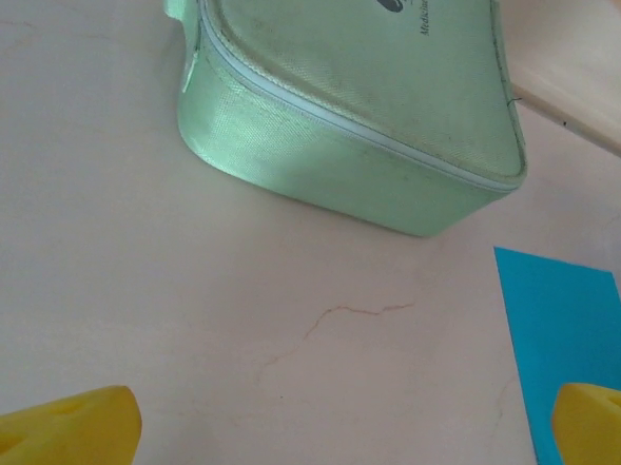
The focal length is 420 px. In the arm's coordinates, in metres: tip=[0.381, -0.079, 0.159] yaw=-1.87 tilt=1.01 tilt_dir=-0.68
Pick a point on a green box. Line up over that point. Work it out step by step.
Green box: pixel (348, 105)
Where the gripper would land: (196, 433)
Gap right in the picture ≈ 0.033 m
Gap up in the picture ≈ 0.153 m
Picture right, in the arm's axes = (cos(yaw), sin(yaw)) = (cos(-1.87), sin(-1.87)) = (-0.295, -0.956)
Picture up, in the arm's axes = (-sin(yaw), cos(yaw)) = (0.956, -0.295)
Move = gap right × picture right + gap up × picture up = 0.033 × (-0.295, -0.956) + 0.153 × (0.956, -0.295) = (0.137, -0.077) m
Target = tip + move = (0.381, -0.079) + (0.137, -0.077) = (0.518, -0.156) m
Length of the move = √(0.137² + (-0.077)²) = 0.157 m
Lined up already (within 0.02 m)? 0.157 ≥ 0.02, so no
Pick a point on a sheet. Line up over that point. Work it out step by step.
Sheet: pixel (569, 337)
Where the gripper would land: (196, 433)
Gap right in the picture ≈ 0.328 m
Gap up in the picture ≈ 0.089 m
Picture right, in the arm's axes = (cos(yaw), sin(yaw)) = (cos(-1.87), sin(-1.87)) = (-0.295, -0.956)
Picture up, in the arm's axes = (-sin(yaw), cos(yaw)) = (0.956, -0.295)
Move = gap right × picture right + gap up × picture up = 0.328 × (-0.295, -0.956) + 0.089 × (0.956, -0.295) = (-0.012, -0.340) m
Target = tip + move = (0.381, -0.079) + (-0.012, -0.340) = (0.369, -0.419) m
Length of the move = √((-0.012)² + (-0.340)²) = 0.340 m
Lined up already (within 0.02 m)? 0.340 ≥ 0.02, so no
